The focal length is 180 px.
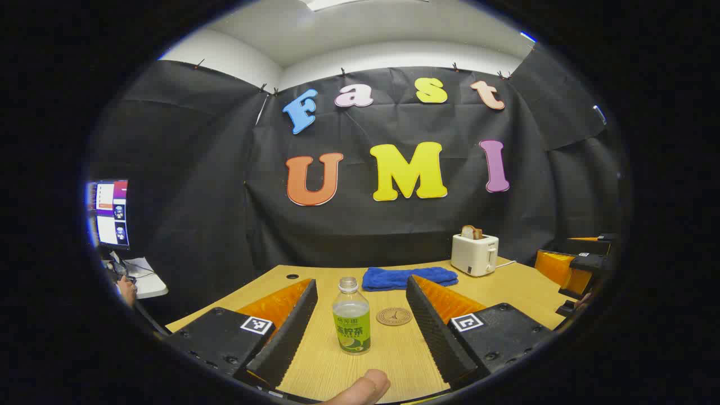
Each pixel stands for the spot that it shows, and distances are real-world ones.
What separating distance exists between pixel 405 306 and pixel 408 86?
117.2 centimetres

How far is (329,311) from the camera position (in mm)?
388

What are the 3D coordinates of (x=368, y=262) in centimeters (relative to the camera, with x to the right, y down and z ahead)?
(3.8, 28.7, 76.0)

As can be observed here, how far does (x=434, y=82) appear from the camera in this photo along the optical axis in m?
0.77

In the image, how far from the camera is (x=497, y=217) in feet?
2.16

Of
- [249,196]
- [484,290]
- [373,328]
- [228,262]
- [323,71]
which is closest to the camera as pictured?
[373,328]

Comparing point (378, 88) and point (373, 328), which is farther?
point (378, 88)

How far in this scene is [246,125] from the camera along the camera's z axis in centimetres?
84.9

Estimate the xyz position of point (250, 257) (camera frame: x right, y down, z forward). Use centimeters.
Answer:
(-56.6, 30.2, 77.2)

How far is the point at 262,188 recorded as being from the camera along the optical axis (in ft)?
2.71

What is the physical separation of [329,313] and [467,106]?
119.3 centimetres

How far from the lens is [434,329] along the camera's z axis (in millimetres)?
72

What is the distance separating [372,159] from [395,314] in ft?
2.26

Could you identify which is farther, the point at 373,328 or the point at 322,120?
the point at 322,120

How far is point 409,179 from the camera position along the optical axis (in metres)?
0.76

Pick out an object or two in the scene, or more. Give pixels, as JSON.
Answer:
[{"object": "uncapped water bottle", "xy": [351, 318]}]

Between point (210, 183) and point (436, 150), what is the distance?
43.61 inches

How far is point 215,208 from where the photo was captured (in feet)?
2.19
